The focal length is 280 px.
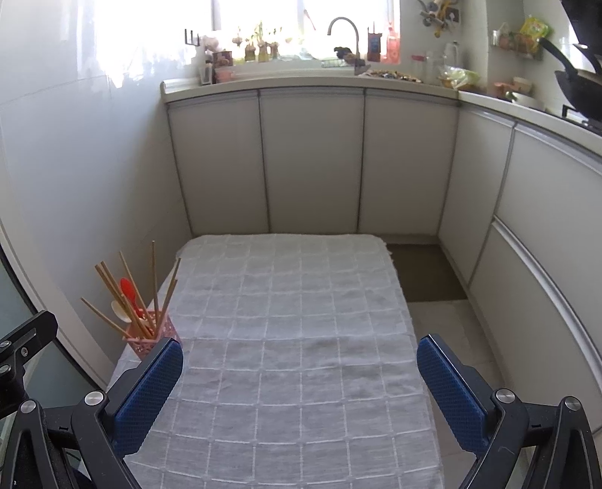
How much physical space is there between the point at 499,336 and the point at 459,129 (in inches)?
30.15

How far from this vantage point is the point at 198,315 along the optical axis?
0.566m

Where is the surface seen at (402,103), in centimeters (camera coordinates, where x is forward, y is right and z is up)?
(87.8, 36.5, 55.3)

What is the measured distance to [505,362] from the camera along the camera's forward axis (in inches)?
24.80

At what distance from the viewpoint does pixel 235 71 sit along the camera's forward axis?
123.6cm

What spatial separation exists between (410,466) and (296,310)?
1.238 feet

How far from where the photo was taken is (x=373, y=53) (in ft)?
3.792

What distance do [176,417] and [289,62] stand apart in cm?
155.5

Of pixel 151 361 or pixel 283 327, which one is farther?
pixel 283 327

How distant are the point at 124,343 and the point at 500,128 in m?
1.332

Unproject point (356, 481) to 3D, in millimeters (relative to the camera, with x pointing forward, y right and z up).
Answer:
(293, 76, -318)

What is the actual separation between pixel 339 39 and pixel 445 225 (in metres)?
0.987

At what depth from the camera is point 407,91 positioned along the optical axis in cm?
84.8

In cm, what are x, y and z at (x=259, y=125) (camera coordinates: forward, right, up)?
(95.8, -16.1, 47.7)

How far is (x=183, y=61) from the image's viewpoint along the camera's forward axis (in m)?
0.944

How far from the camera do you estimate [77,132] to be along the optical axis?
0.490 meters

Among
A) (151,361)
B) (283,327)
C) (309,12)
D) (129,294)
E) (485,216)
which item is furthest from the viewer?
(309,12)

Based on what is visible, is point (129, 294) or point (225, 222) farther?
point (225, 222)

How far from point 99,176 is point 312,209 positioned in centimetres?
81.2

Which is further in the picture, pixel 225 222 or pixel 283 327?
pixel 225 222

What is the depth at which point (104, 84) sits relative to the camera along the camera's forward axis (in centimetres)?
53.8

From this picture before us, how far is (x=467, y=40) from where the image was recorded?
95.0cm

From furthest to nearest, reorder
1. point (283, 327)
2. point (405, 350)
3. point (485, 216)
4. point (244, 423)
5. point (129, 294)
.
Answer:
point (485, 216), point (283, 327), point (405, 350), point (129, 294), point (244, 423)
